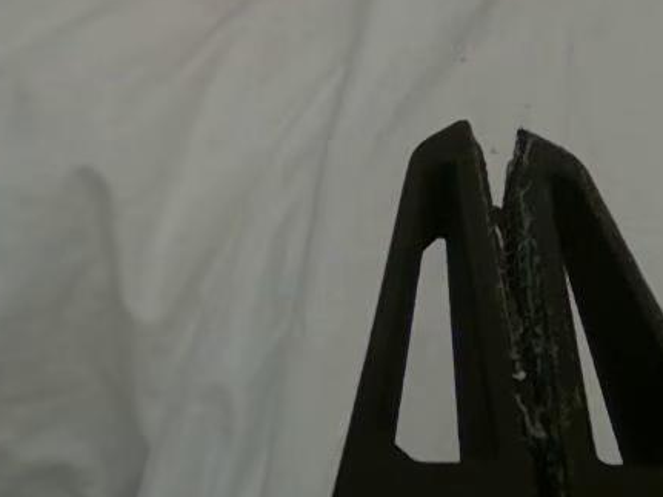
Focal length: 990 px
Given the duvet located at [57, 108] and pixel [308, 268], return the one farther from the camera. The duvet located at [57, 108]
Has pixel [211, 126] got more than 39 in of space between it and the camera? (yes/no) No
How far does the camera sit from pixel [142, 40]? About 44.5 cm
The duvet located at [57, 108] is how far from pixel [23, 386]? About 11.4 cm
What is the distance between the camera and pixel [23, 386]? About 40.2 cm
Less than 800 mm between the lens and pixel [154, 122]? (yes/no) Yes
